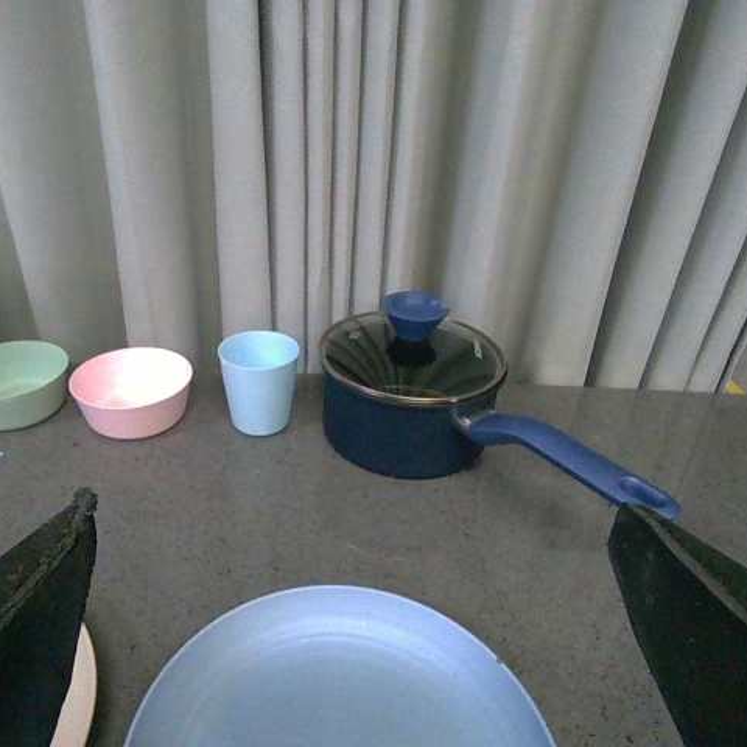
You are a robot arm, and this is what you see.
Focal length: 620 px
Sideways distance, fingertips to the long handle at (489, 428)?
134 millimetres right to line up with the long handle at (489, 428).
Along the approach direction, how far must the gripper still advance to reach the long handle at (489, 428)?
309 millimetres forward.
